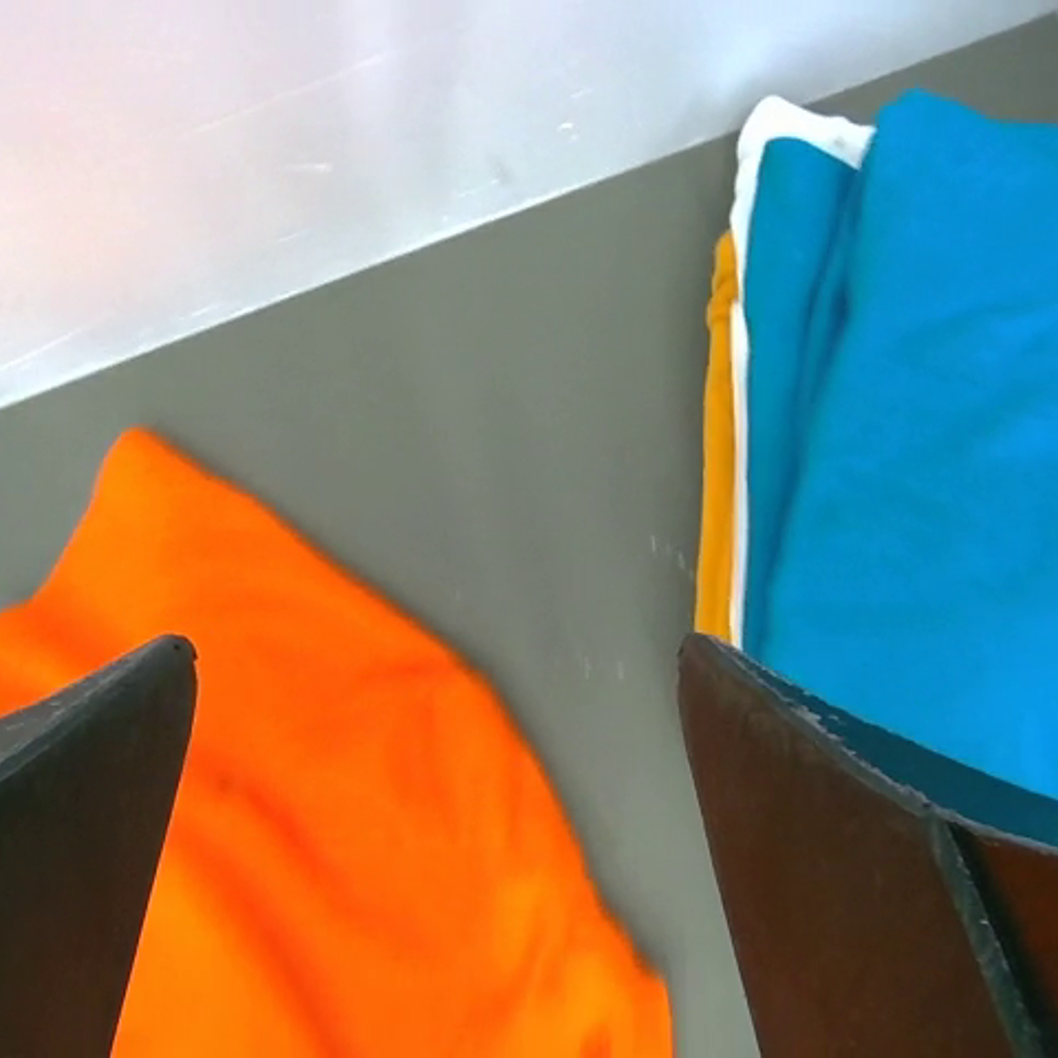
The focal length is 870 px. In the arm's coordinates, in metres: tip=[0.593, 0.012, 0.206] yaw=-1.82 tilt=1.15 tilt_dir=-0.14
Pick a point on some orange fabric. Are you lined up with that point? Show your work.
Orange fabric: at (717, 417)
Going straight down, the gripper lands at: (549, 716)
Offset right in the picture ≈ 0.066 m
Offset up in the picture ≈ 0.107 m
Picture right, in the arm's axes = (cos(yaw), sin(yaw)) = (cos(-1.82), sin(-1.82)) = (-0.247, -0.969)
Picture up, in the arm's axes = (-sin(yaw), cos(yaw)) = (0.969, -0.247)
Move = offset right * picture right + offset up * picture up = 0.066 * (-0.247, -0.969) + 0.107 * (0.969, -0.247) = (0.087, -0.090) m
New position = tip + move = (0.593, 0.012) + (0.087, -0.090) = (0.680, -0.078) m
Distance to move = sqrt(0.087^2 + (-0.090)^2) = 0.125 m
Lined up (within 0.02 m)? 0.125 >= 0.02, so no
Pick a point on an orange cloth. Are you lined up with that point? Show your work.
Orange cloth: at (375, 891)
Going straight down, the gripper lands at: (549, 716)
Offset right in the picture ≈ -0.064 m
Offset up in the picture ≈ -0.063 m
Picture right, in the arm's axes = (cos(yaw), sin(yaw)) = (cos(-1.82), sin(-1.82)) = (-0.247, -0.969)
Picture up, in the arm's axes = (-sin(yaw), cos(yaw)) = (0.969, -0.247)
Move = offset right * picture right + offset up * picture up = -0.064 * (-0.247, -0.969) + (-0.063) * (0.969, -0.247) = (-0.045, 0.078) m
New position = tip + move = (0.593, 0.012) + (-0.045, 0.078) = (0.548, 0.090) m
Distance to move = sqrt((-0.045)^2 + 0.078^2) = 0.090 m
Lined up (within 0.02 m)? 0.090 >= 0.02, so no
